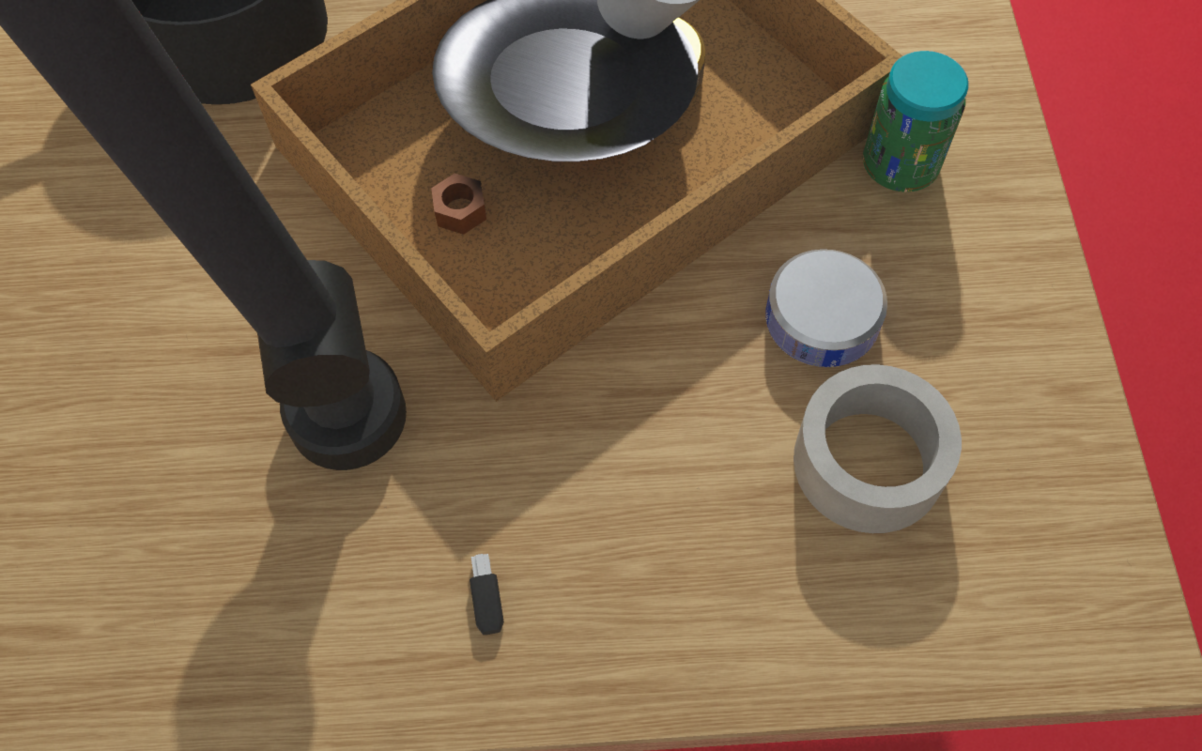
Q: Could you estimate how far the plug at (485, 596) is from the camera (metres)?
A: The camera is 0.791 m from the plug at (485, 596).
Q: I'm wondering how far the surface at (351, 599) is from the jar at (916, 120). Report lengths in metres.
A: Looks like 0.525 m.
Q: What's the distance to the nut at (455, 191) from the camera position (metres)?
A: About 0.942 m.
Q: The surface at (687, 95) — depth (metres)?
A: 0.922 m or so.
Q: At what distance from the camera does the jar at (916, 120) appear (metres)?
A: Somewhere near 0.877 m.
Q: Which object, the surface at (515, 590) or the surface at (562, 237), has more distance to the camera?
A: The more distant is the surface at (562, 237).
